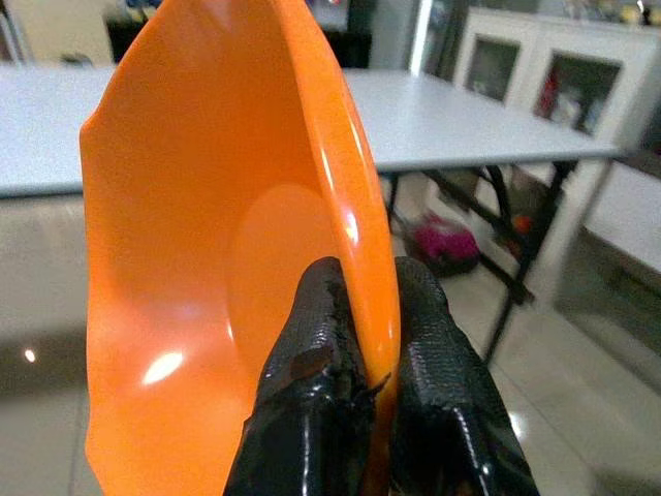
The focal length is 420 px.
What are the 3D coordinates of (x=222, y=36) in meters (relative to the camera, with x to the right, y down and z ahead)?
(-0.030, -0.058, 0.118)

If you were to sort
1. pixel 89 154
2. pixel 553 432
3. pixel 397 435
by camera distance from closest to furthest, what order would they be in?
1. pixel 397 435
2. pixel 89 154
3. pixel 553 432

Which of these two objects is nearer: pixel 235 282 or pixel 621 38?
pixel 235 282

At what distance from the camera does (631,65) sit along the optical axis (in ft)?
3.196

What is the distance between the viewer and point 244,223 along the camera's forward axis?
16.0cm

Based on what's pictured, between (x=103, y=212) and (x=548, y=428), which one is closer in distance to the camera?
(x=103, y=212)

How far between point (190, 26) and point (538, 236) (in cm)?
85.0

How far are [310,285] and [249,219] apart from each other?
8.9 centimetres

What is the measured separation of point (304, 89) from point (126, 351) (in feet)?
0.551

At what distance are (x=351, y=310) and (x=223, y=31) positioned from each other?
3.63 inches

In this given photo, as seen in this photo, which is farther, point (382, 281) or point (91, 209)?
point (91, 209)

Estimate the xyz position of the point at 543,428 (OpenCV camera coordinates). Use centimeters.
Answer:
(48.8, 42.0, 95.8)

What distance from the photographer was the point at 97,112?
0.158m

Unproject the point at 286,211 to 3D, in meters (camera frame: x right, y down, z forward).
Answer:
(-0.014, -0.011, 0.137)

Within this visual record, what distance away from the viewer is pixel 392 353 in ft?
0.199

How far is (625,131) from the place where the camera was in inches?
40.26

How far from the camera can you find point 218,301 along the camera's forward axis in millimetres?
182

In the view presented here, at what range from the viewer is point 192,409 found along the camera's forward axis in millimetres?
175

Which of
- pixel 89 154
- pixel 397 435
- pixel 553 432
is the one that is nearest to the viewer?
pixel 397 435

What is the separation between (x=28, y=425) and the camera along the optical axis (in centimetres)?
88.1

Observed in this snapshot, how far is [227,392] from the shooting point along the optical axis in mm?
176
